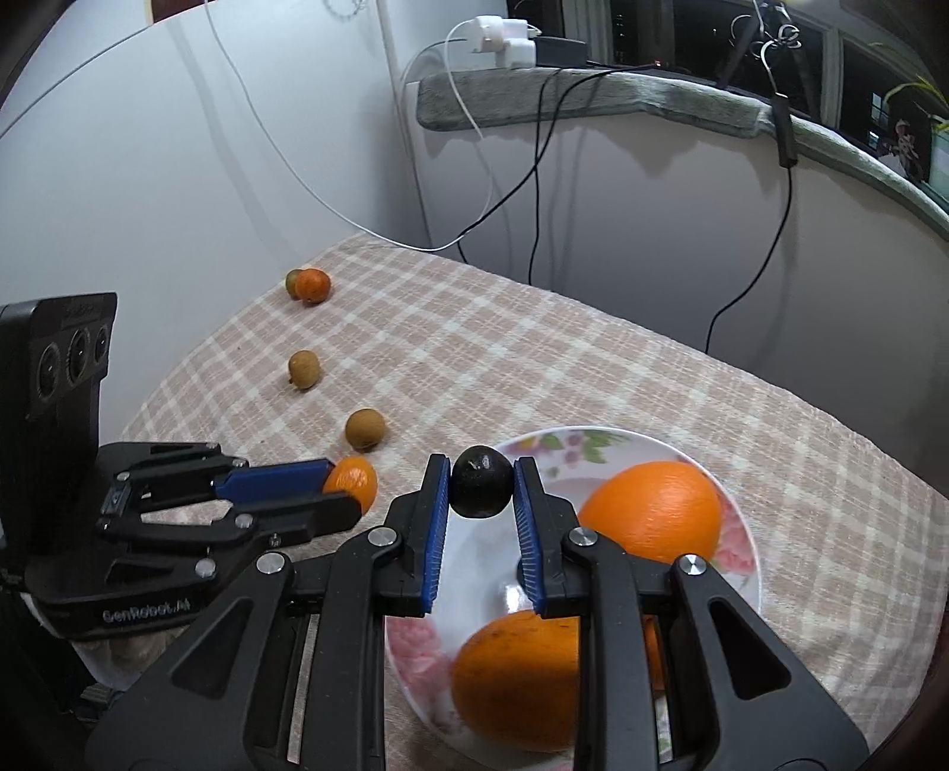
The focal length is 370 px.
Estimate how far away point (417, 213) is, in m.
0.559
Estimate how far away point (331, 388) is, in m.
0.273
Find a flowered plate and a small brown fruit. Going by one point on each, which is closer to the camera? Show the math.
Flowered plate: at (479, 590), depth ≈ 15.9 cm
Small brown fruit: at (363, 426), depth ≈ 22.2 cm
Comparison: 15.9 < 22.2
Closer: flowered plate
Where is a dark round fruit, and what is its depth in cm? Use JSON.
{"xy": [482, 475], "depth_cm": 11.2}
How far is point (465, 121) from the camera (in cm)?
38.4
